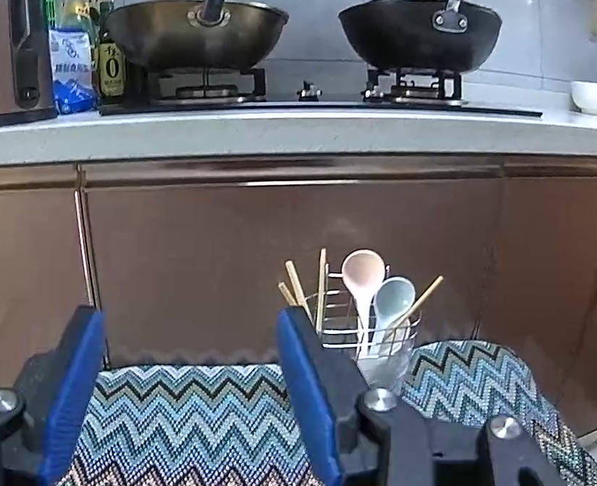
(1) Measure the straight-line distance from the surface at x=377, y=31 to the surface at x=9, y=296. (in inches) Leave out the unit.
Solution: 28.1
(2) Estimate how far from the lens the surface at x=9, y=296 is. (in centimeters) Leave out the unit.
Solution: 51.6
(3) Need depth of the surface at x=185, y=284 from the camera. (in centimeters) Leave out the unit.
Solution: 54.8
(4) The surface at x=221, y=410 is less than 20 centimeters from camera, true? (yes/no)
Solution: no
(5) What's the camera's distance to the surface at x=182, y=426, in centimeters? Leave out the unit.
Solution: 47.6
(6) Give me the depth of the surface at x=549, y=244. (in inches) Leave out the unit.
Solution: 25.0
